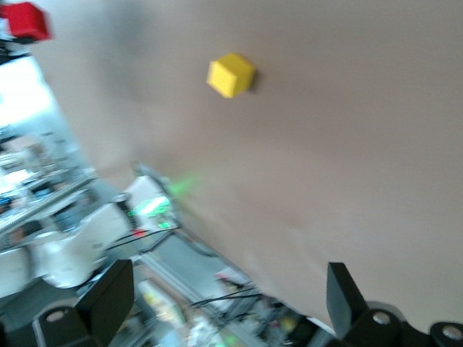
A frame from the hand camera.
Compute the left/right, up/down and forward/back components of the move to the block at <231, 73>, in the hand frame. Answer in cm.
left: 2.4, up: 13.9, forward: 38.9
